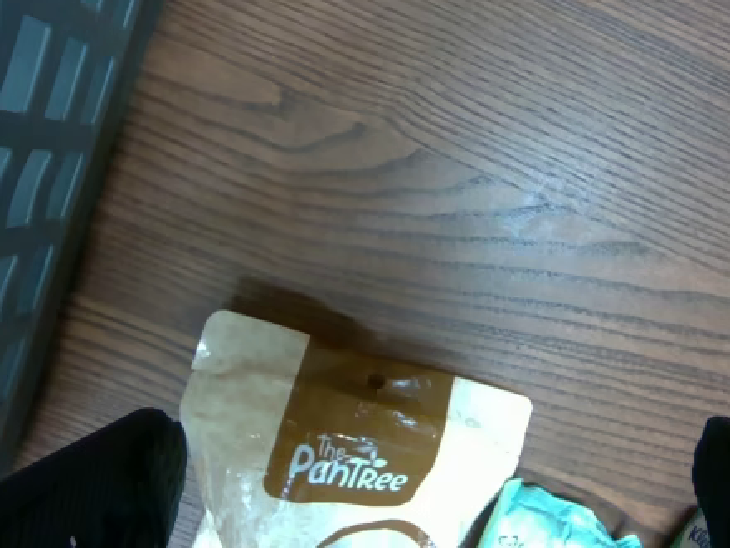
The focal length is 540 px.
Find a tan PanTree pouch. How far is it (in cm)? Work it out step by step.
Pixel: (355, 447)
Opposite edges: (183, 420), (485, 505)
Span in pixels = √((485 - 183)² + (505 - 420)²) = 314 px
True span ≈ 14.1 cm
Distance = focal length · true span / span in pixels = 540 · 14.1 / 314 = 24.2 cm
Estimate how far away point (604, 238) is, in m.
0.258
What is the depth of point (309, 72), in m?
0.242
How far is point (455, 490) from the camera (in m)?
0.247
